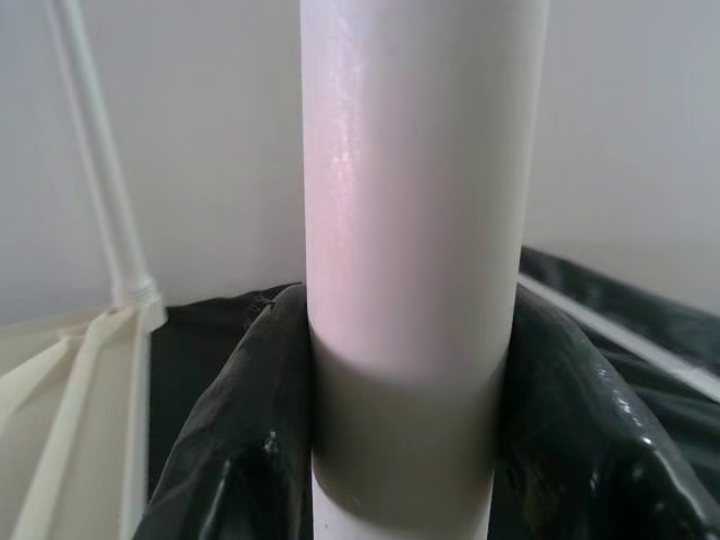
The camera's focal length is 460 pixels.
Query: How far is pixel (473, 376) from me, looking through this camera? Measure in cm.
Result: 6.7
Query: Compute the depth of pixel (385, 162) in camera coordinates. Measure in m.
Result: 0.061
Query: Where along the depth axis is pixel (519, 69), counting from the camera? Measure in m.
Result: 0.061
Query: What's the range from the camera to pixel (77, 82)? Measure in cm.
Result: 46.6
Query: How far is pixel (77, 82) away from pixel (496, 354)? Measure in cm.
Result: 53.9
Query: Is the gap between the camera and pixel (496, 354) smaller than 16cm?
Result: yes
